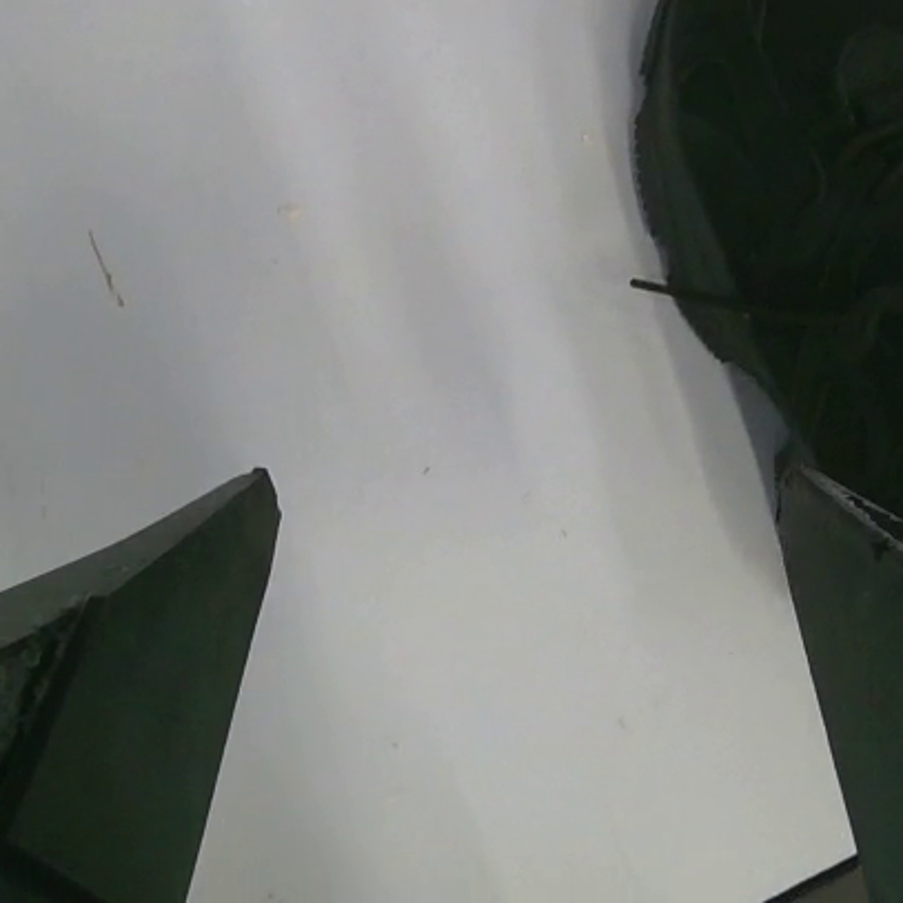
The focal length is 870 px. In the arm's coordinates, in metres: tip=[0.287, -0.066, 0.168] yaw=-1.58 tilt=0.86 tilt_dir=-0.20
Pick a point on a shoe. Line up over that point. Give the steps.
Shoe: at (868, 249)
Spot straight below the gripper: (433, 410)
Error right in the image ≈ 0.123 m
Error up in the image ≈ 0.050 m
Image right, in the arm's axes = (cos(yaw), sin(yaw)) = (cos(-1.58), sin(-1.58)) = (-0.009, -1.000)
Image up, in the arm's axes = (-sin(yaw), cos(yaw)) = (1.000, -0.009)
Move = error right * image right + error up * image up = 0.123 * (-0.009, -1.000) + 0.050 * (1.000, -0.009) = (0.049, -0.123) m
New position = tip + move = (0.287, -0.066) + (0.049, -0.123) = (0.336, -0.189) m
Distance to move = sqrt(0.049^2 + (-0.123)^2) = 0.132 m
Lined up before the move (within 0.02 m)? 0.132 >= 0.02, so no
